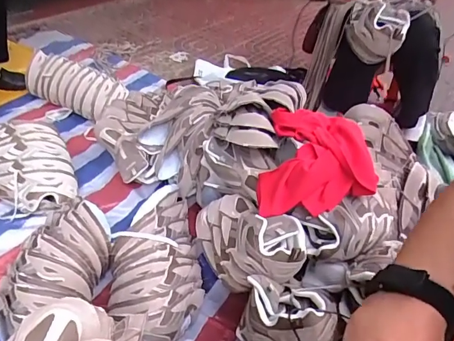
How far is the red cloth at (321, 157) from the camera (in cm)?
85.0
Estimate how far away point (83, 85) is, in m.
1.308
